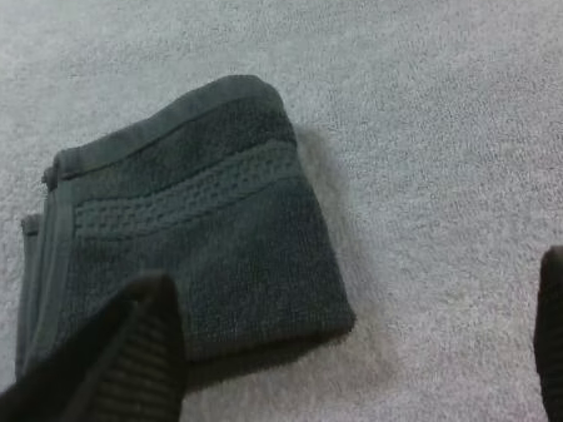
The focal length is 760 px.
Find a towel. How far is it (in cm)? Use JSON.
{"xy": [195, 195], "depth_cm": 32.1}
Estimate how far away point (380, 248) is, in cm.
33.0
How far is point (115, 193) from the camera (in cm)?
31.7
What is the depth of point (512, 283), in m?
0.309
